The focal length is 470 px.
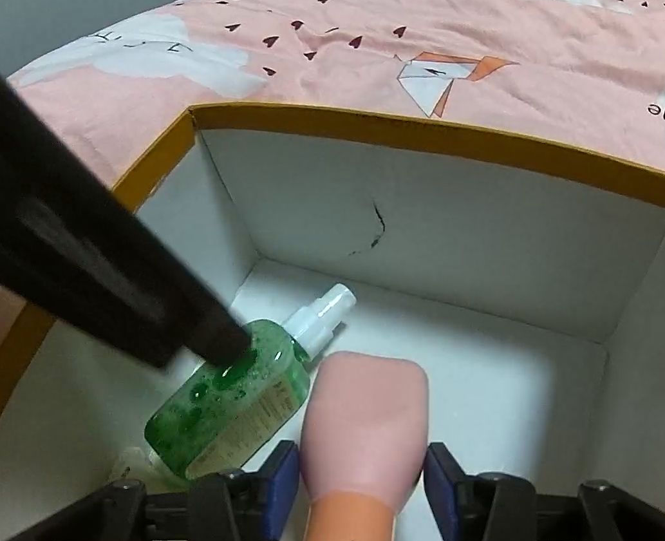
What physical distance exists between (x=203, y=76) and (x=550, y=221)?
0.23 m

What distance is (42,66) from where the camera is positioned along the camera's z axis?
0.952 ft

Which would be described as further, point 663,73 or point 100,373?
point 663,73

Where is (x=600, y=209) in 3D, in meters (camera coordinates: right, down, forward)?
(0.100, -0.026, 0.162)

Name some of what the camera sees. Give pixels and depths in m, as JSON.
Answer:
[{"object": "pink bottle", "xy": [368, 427], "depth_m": 0.134}, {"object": "white box", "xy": [436, 214], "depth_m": 0.204}]

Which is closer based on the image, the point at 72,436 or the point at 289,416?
the point at 72,436

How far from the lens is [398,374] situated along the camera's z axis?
0.15 m

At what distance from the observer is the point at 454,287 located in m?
0.23

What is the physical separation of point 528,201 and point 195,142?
5.94 inches

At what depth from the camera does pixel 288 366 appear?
0.19 meters

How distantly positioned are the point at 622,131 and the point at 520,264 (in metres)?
0.24

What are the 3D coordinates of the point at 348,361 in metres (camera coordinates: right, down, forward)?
(0.005, 0.030, 0.156)

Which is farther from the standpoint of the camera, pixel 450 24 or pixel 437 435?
pixel 450 24

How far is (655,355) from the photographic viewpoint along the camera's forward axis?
5.31 inches

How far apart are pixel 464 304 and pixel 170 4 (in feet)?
1.34

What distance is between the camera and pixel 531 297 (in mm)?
216

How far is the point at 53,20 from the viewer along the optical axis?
82.3 cm

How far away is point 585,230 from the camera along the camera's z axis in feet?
0.57
